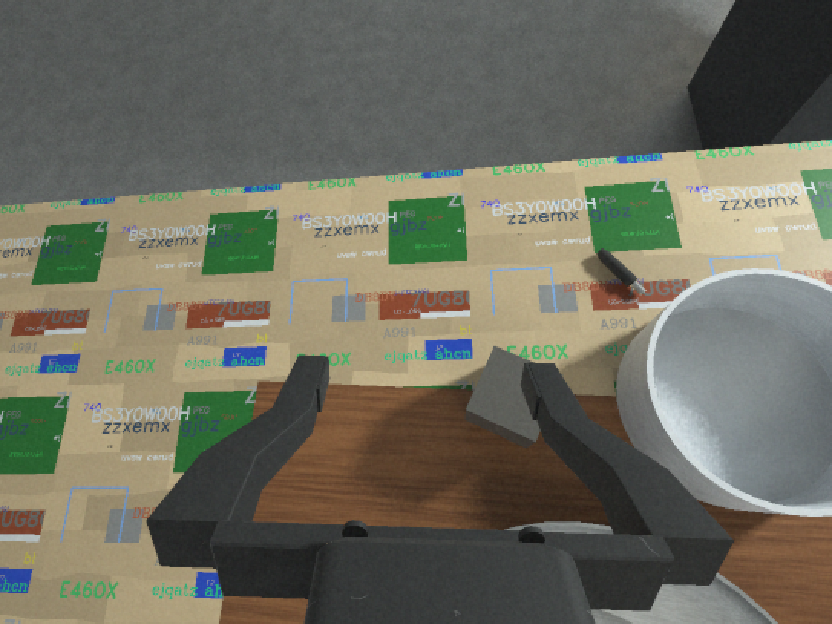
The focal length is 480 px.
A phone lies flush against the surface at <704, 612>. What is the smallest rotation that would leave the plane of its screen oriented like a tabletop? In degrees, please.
~26°
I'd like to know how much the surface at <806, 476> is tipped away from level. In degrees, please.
~1°
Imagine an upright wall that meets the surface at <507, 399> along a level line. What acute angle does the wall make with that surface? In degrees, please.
~90°
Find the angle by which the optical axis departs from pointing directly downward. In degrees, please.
~21°
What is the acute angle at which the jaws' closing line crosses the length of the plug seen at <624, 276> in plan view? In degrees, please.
~52°
